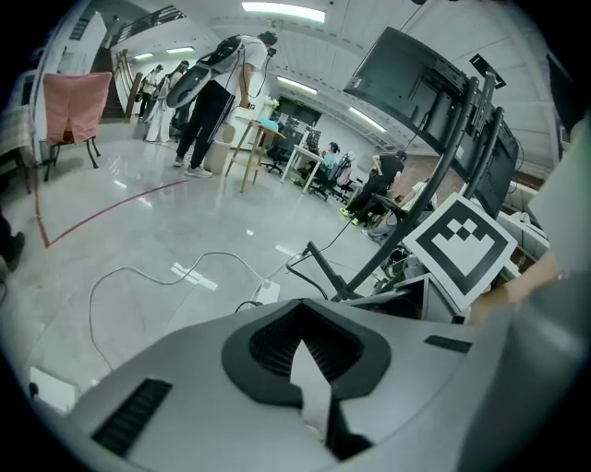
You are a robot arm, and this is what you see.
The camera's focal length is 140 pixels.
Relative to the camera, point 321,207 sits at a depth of 248.8 centimetres.
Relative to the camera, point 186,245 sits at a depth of 60.9 centimetres.
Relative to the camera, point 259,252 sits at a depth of 84.8 centimetres.
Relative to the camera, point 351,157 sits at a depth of 261.1 centimetres.
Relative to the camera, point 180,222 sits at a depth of 69.9 centimetres.
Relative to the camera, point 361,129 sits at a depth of 412.9 centimetres.
